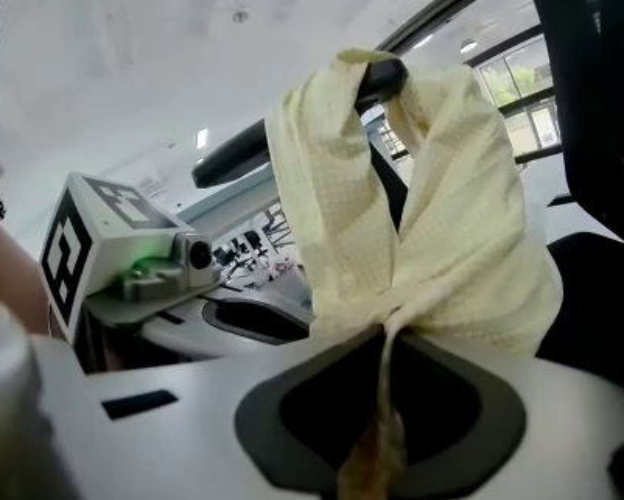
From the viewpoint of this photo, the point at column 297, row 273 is 166 centimeters away.
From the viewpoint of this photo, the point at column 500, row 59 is 362 centimeters away.
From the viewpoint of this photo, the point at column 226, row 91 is 309 centimeters away.
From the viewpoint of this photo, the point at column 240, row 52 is 306 centimeters away.
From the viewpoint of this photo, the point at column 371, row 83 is 17 centimeters away.
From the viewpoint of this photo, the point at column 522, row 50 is 299 centimeters away.
